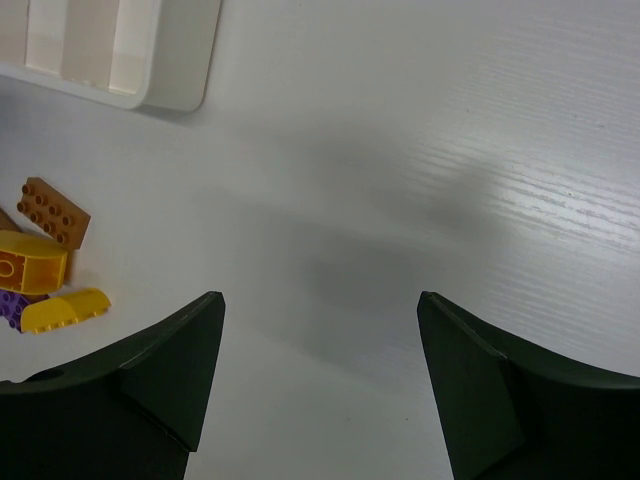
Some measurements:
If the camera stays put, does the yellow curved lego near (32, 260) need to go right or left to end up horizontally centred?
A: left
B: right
B: right
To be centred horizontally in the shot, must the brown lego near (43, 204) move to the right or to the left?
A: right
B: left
A: right
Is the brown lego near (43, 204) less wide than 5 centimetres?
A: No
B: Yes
B: Yes
